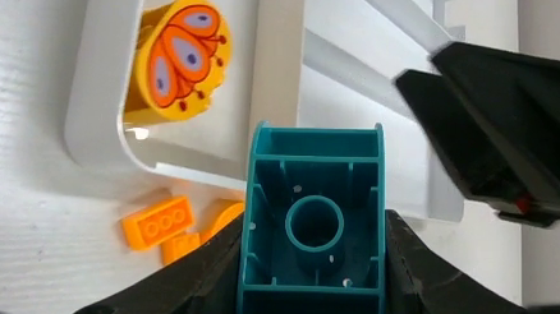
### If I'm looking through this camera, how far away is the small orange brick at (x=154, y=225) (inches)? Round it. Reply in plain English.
The depth of the small orange brick at (x=154, y=225) is 9 in.

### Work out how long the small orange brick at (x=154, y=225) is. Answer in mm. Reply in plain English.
The longest measurement of the small orange brick at (x=154, y=225) is around 33 mm.

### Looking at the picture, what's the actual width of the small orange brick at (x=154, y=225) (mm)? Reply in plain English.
The breadth of the small orange brick at (x=154, y=225) is about 18 mm.

